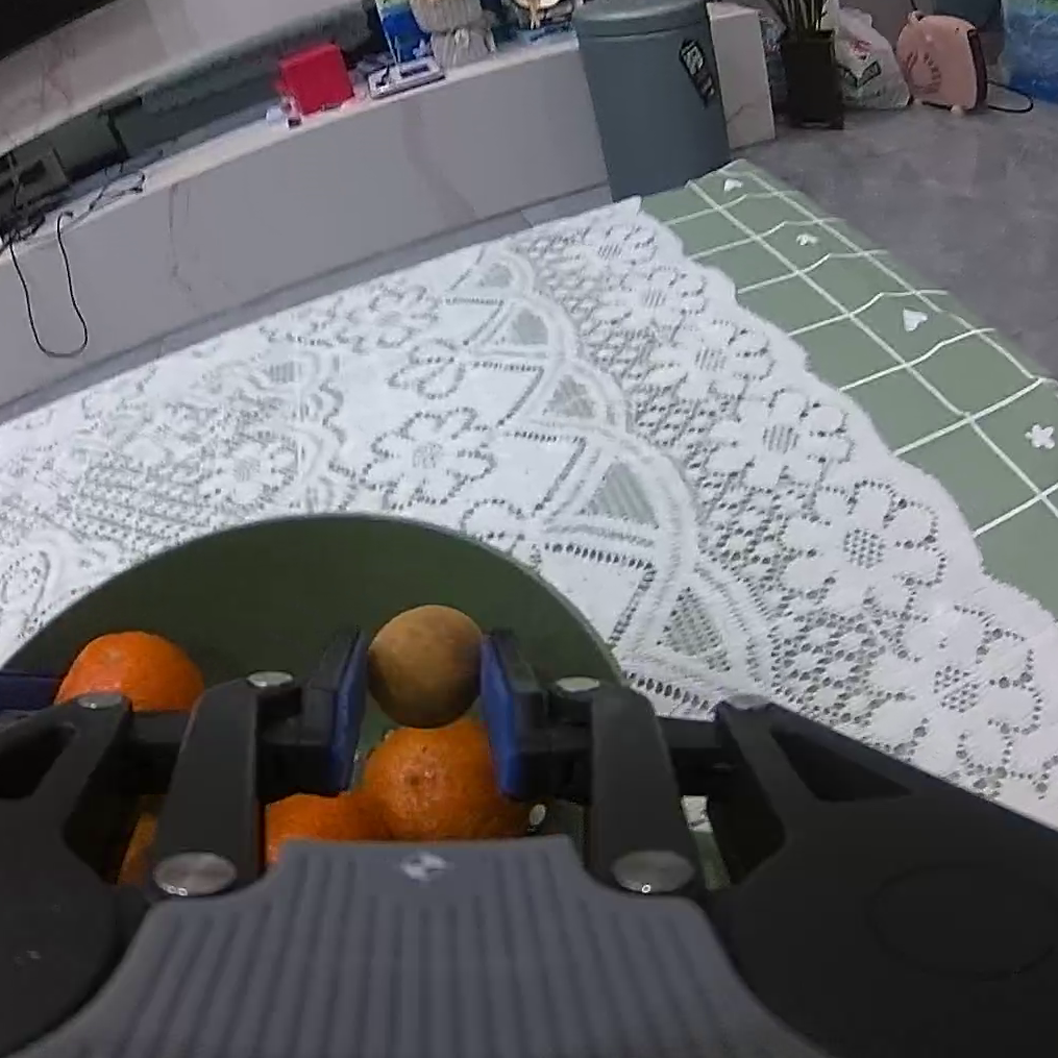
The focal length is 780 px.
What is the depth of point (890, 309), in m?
0.336
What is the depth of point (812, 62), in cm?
143.9
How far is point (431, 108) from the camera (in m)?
1.406
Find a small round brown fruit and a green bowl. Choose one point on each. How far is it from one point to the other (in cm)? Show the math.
Small round brown fruit: at (423, 657), depth: about 13.8 cm
Green bowl: at (255, 596), depth: about 22.8 cm
Offset in the image plane: about 5.1 cm
Depth offset = 22.8 - 13.8 = 9.0 cm
Total distance = sqrt(offset in the image plane^2 + depth offset^2) = sqrt(5.1^2 + 9.0^2) = 10.3 cm
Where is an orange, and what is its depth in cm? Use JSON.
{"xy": [139, 666], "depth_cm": 18.1}
